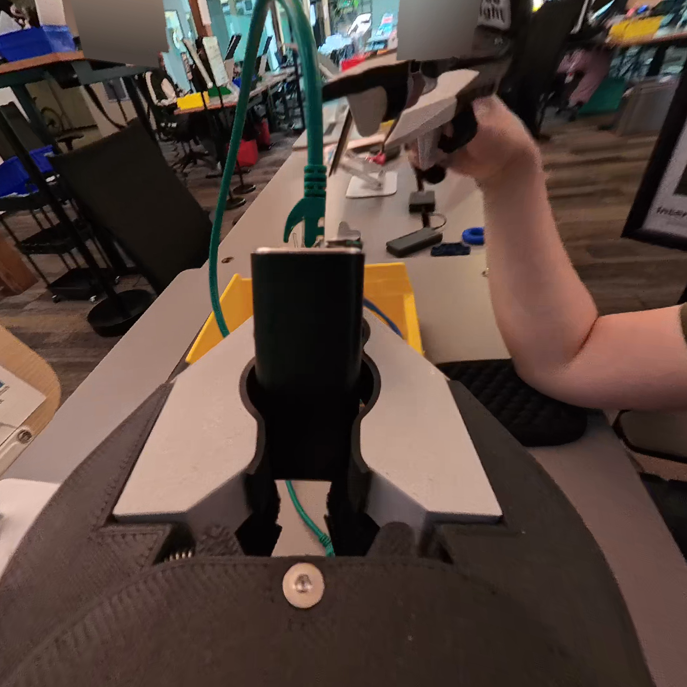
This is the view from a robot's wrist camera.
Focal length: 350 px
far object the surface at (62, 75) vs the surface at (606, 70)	the surface at (606, 70)
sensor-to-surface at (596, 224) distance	2.26m
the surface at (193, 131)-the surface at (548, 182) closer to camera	the surface at (548, 182)
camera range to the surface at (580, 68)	3.72m
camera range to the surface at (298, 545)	0.35m
